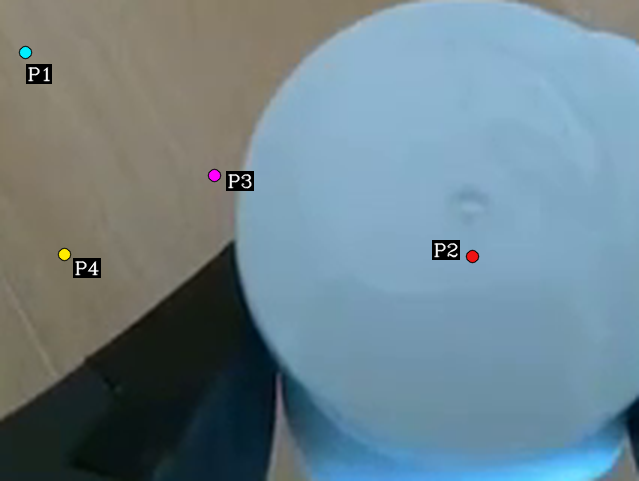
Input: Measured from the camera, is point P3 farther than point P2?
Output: yep
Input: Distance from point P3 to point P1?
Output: 37 millimeters
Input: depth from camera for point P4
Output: 158 millimeters
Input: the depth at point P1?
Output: 158 millimeters
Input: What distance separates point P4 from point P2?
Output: 95 millimeters
